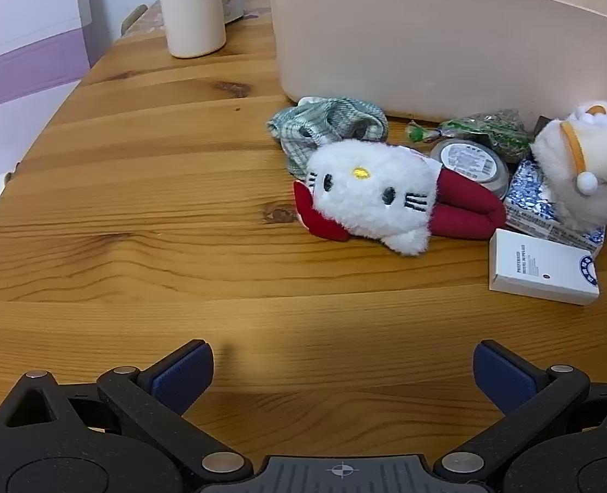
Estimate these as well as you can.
(1) Tell me the distance from the viewpoint to the spot at (473, 318). Report lengths in inches. Use a full sentence.
Solution: In this image, the depth of the spot at (473, 318) is roughly 7.0 inches.
(2) Need depth of the spot at (416, 81) from the camera. Report lengths in inches. Tell me briefly.
Solution: The depth at the spot at (416, 81) is 9.7 inches.
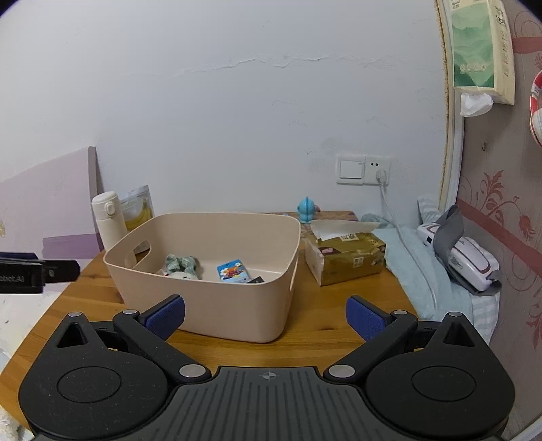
(3) Tell me the distance from the viewpoint to the spot at (221, 291). Report lengths in inches. Use a full sentence.
Solution: In this image, the depth of the spot at (221, 291) is roughly 10.8 inches.
(4) Need depth of the spot at (263, 29) from the camera. Report lengths in inches. Tell me briefly.
Solution: The depth at the spot at (263, 29) is 20.5 inches.
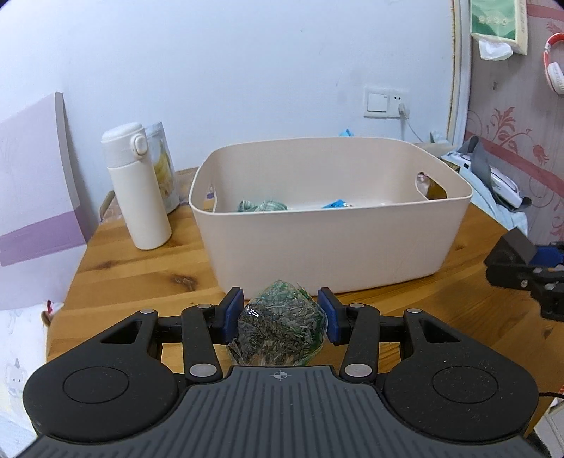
(5) Tell me the distance from the viewpoint to the spot at (288, 156). Report lengths in inches. Use a full sentence.
Solution: In this image, the depth of the spot at (288, 156) is roughly 14.5 inches.
(6) Need depth of the spot at (490, 205) from the camera. Report lengths in inches. Tell me briefly.
Solution: The depth at the spot at (490, 205) is 17.5 inches.
